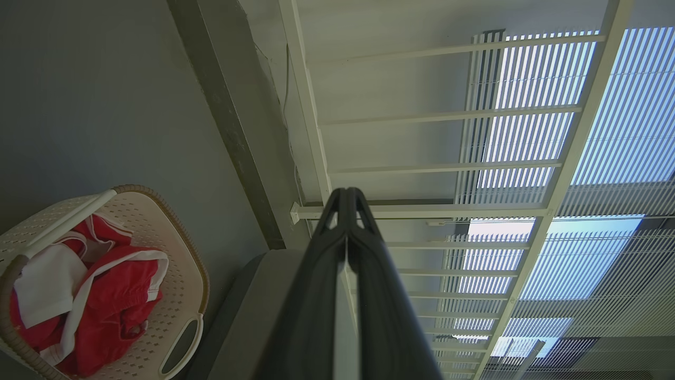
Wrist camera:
For my depth test, please say which of the spot at pixel <588, 311> and the spot at pixel <130, 320> is the farther object. Answer: The spot at pixel <588, 311>
From this vantage point, how far off is the spot at pixel <223, 230>? Answer: 75.8cm
From the camera, how far is the spot at pixel <246, 168>? Answer: 83.0cm
What's the extra depth of the spot at pixel <385, 65> beyond the spot at pixel <155, 67>? Answer: 41.0cm
What's the camera depth reading for the spot at pixel <170, 197>? Answer: 57.4cm
